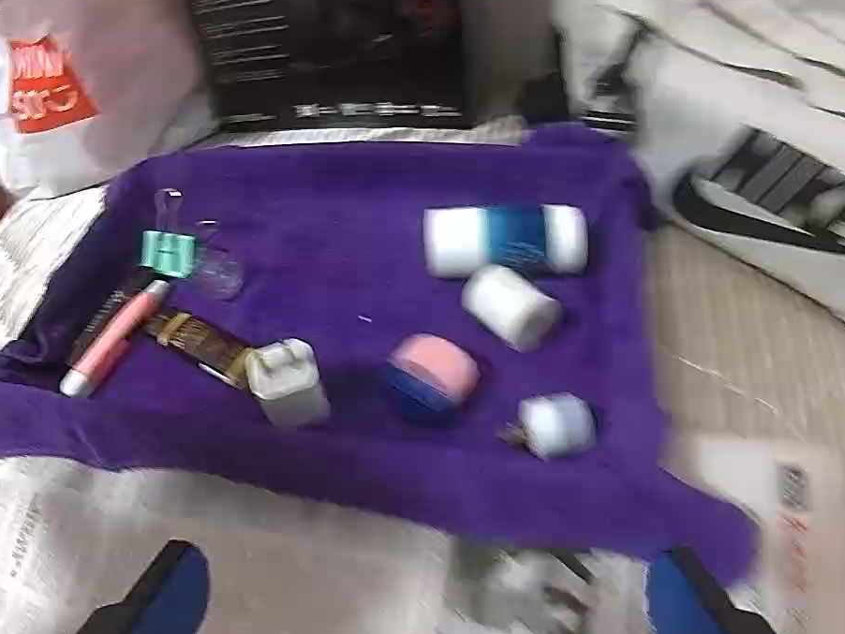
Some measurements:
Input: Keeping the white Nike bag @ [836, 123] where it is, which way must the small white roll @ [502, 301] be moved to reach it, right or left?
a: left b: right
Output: b
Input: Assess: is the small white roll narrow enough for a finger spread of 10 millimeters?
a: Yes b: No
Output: b
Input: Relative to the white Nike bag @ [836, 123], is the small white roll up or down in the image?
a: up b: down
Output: b
